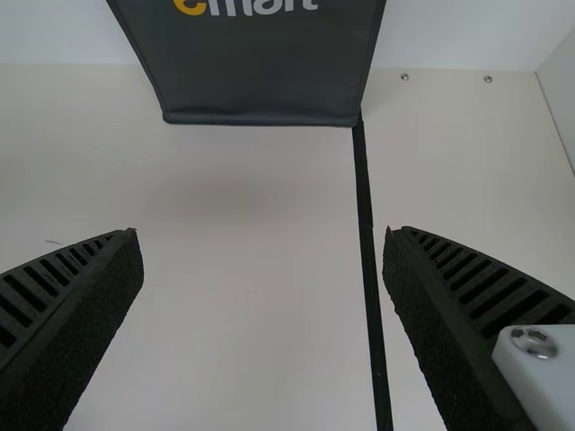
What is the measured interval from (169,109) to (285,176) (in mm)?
202

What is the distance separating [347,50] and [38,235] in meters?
0.457

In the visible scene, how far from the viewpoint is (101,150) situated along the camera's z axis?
51.2 centimetres

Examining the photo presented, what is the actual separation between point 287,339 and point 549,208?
0.399 m

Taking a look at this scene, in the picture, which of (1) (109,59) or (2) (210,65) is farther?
(1) (109,59)

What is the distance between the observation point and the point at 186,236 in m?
0.458

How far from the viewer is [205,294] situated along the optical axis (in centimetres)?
42.7

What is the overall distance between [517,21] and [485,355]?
2.041 ft

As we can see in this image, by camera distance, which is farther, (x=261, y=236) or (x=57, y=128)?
(x=57, y=128)

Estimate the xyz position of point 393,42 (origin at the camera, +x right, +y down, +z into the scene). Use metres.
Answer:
(0.165, -0.269, 0.547)

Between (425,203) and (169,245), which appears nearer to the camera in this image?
(169,245)

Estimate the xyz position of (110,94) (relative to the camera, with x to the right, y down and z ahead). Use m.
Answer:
(-0.284, -0.192, 0.557)

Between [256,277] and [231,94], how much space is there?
253 millimetres

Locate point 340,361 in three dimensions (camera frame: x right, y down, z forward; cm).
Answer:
(5.8, 16.5, 39.6)

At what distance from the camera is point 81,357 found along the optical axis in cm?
7.9

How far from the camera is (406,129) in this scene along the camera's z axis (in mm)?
535

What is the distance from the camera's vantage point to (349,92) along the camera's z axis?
19.07 inches

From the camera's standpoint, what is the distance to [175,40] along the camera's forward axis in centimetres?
40.4

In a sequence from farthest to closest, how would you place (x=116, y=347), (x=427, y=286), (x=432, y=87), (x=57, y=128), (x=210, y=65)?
(x=432, y=87) → (x=57, y=128) → (x=210, y=65) → (x=116, y=347) → (x=427, y=286)

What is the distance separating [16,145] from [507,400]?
64.6 centimetres

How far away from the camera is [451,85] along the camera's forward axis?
574 millimetres

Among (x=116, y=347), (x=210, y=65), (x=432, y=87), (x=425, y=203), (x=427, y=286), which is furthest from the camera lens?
(x=432, y=87)

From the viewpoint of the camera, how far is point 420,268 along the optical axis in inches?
3.57
